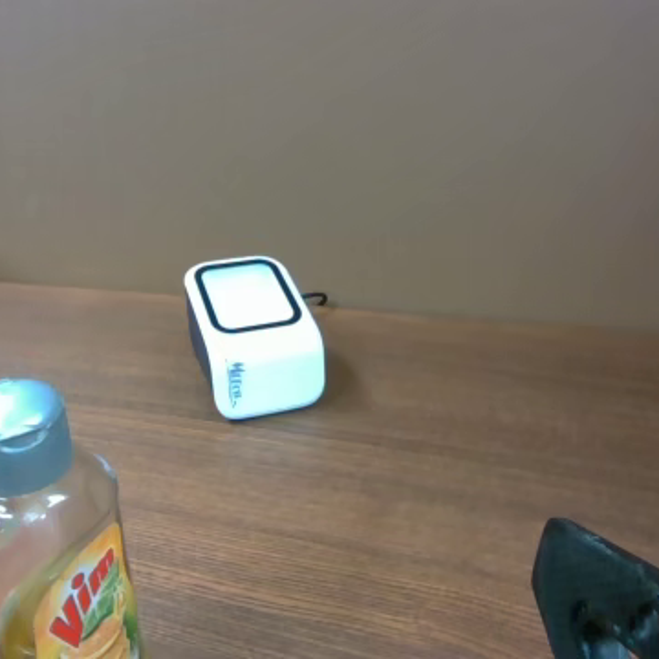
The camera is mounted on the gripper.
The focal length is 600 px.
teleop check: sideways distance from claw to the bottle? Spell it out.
left by seven centimetres

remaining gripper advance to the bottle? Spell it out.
seven centimetres

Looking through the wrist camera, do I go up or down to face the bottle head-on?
down

